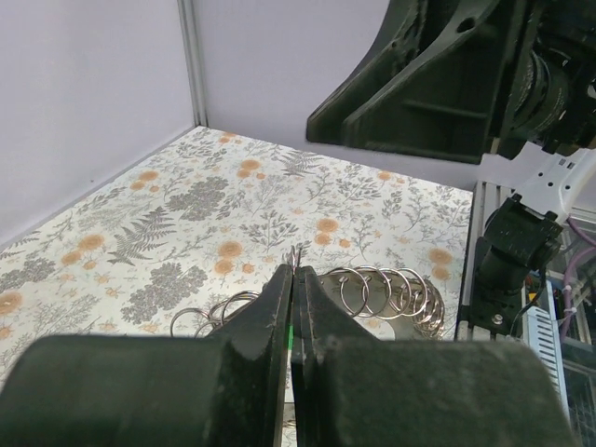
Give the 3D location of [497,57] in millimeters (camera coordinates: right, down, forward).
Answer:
(94, -82, 171)

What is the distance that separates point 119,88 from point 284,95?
363 millimetres

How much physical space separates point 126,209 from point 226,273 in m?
0.266

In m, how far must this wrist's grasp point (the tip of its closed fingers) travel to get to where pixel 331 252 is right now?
0.468

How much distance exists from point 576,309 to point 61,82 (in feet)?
3.040

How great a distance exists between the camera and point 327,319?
0.290 feet

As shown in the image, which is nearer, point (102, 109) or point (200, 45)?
point (102, 109)

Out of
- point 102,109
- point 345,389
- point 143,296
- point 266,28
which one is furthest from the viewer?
point 266,28

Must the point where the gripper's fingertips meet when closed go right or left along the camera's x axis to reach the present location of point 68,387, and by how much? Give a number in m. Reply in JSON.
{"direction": "left", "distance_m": 0.016}

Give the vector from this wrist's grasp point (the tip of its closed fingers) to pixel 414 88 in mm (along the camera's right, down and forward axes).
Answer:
(57, -83, 17)

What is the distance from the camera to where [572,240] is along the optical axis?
65.9 centimetres

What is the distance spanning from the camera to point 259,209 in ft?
2.292

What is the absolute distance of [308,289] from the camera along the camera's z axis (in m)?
0.112

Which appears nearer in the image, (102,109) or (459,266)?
(459,266)

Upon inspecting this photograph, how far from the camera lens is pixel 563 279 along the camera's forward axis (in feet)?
1.879

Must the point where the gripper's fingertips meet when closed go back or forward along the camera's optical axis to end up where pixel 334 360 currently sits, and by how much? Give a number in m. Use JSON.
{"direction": "back", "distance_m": 0.116}

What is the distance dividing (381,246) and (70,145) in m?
0.612

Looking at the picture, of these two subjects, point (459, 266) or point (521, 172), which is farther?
point (521, 172)

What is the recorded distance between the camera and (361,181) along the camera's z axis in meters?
0.791

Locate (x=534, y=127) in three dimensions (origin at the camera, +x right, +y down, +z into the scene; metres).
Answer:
(0.159, -0.069, 0.243)

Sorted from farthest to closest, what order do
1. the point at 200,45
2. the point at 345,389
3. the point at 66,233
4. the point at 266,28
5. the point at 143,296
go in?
the point at 200,45 > the point at 266,28 > the point at 66,233 > the point at 143,296 > the point at 345,389

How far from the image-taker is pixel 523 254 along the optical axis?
47.0cm

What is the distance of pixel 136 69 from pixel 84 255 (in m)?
0.431

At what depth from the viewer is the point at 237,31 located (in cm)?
83.3

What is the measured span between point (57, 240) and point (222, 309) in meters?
0.331

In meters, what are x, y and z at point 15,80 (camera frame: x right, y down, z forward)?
(-0.451, -0.234, 0.567)

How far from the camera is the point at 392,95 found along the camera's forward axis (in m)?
0.161
